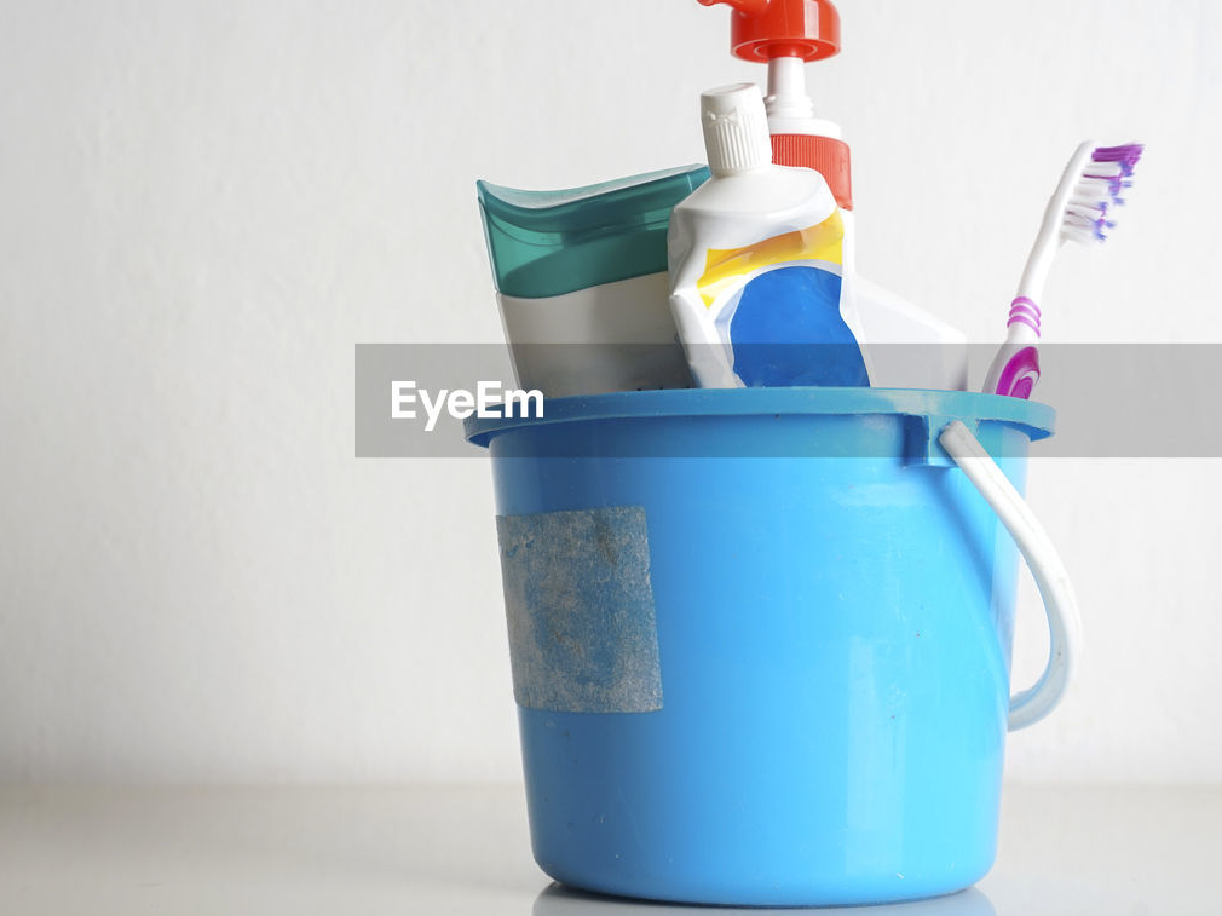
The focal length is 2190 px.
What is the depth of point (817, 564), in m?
0.59
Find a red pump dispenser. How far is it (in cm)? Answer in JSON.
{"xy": [784, 55], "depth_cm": 66.6}
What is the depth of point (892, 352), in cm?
63.9
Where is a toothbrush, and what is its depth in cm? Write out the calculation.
Location: (1060, 225)
Edge pixels: (995, 392), (1110, 148)
Size in the image = √((1110 − 995)² + (392 − 148)²) = 270 px
Physical size ≈ 8.5 cm
Distance = focal length × physical size ÷ size in the image = 2190 × 8.5 ÷ 270 = 68.9 cm
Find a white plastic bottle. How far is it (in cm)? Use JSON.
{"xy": [828, 154], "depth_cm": 65.1}
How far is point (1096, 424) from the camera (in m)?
0.91
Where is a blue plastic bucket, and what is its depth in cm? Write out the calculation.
Location: (759, 640)
Edge pixels: (629, 395), (898, 896)
Size in the image = √((898 − 629)² + (896 − 395)²) = 569 px
Physical size ≈ 15.5 cm
Distance = focal length × physical size ÷ size in the image = 2190 × 15.5 ÷ 569 = 59.7 cm
